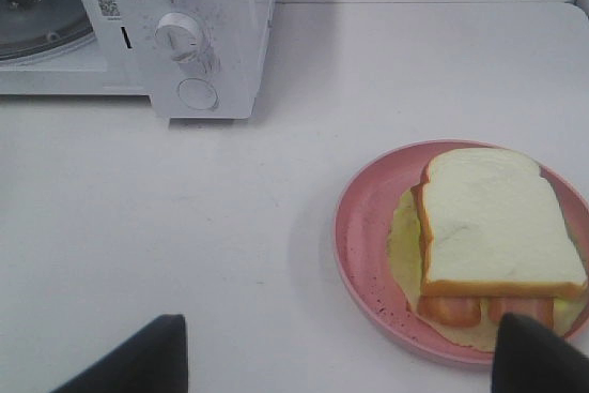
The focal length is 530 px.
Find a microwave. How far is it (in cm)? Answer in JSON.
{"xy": [182, 42], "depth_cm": 43.7}
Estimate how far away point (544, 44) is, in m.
0.63
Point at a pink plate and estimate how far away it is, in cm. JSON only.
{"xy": [369, 199], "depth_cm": 46.2}
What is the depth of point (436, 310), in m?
0.38
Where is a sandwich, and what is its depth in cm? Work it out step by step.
Position in the image: (481, 247)
Edge pixels: (400, 285), (564, 218)
Span in the image = √((564 - 400)² + (285 - 218)²) = 177 px
True span ≈ 12.8 cm
Distance from the camera = focal length × true span / span in the image = 530 × 12.8 / 177 = 38.3 cm
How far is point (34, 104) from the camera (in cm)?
56.3
